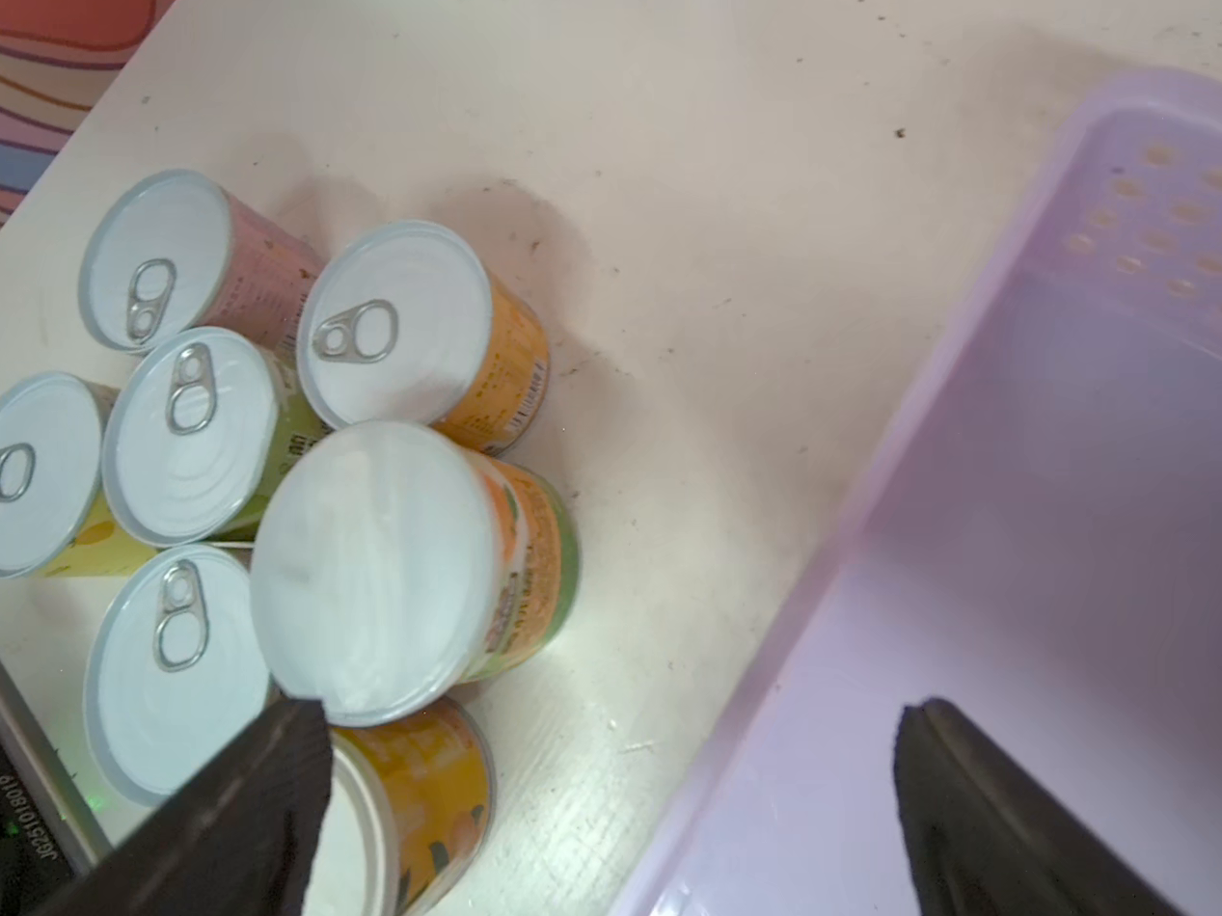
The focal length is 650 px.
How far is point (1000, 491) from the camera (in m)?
0.222
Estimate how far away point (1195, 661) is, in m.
0.198
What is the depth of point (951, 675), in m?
0.212
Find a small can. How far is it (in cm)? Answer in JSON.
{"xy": [33, 518], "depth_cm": 24.5}
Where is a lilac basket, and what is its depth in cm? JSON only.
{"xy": [1216, 498], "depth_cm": 20.7}
